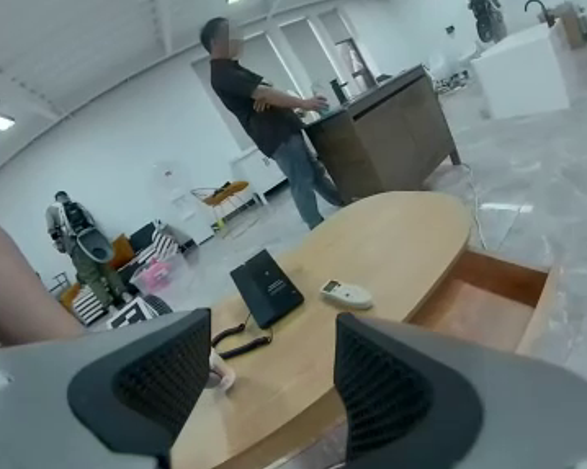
Seen from the camera, the point at (370, 35) lies further off than the point at (64, 41) by about 8.6 feet.
Seen from the camera, the point at (74, 196) lies further off than the point at (447, 147) by about 4.2 feet.
Seen from the camera, the point at (170, 138) lies further off than the point at (399, 170) by about 6.0 feet.
The distance of the point at (64, 41) from the point at (370, 35) is about 17.2 feet.
